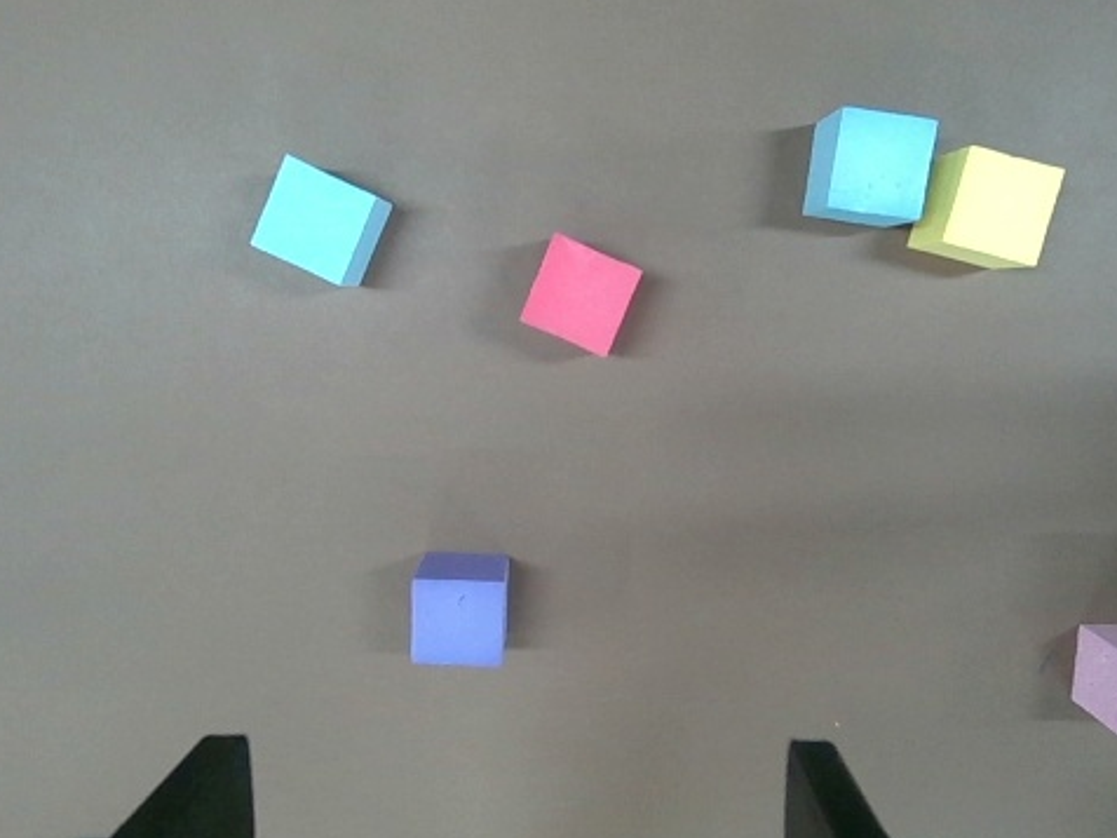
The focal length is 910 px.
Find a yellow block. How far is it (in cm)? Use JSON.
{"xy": [986, 210], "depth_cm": 55.7}
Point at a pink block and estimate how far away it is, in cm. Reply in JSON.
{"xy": [580, 292], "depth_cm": 56.2}
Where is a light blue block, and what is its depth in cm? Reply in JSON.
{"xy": [320, 226], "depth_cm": 55.4}
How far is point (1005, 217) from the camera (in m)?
0.558
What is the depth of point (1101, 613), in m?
0.669
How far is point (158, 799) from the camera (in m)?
0.128
